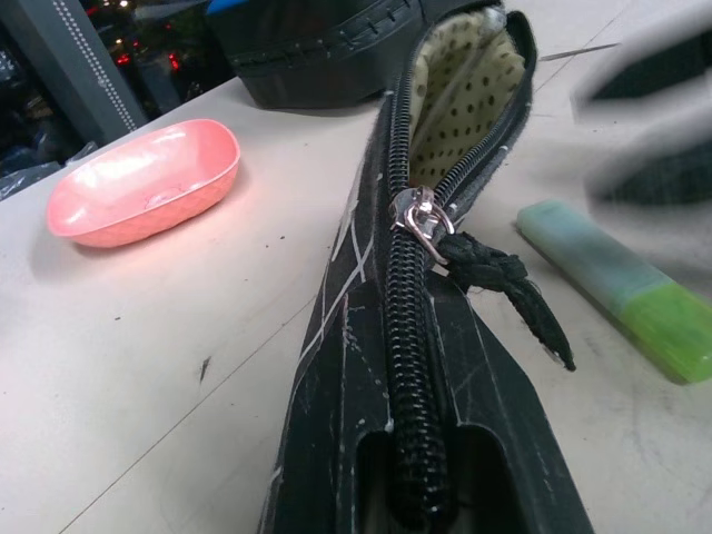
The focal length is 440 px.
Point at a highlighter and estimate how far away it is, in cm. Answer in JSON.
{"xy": [628, 292], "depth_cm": 16.7}
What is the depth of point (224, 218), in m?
0.32
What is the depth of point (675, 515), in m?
0.12
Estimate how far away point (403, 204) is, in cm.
8.8
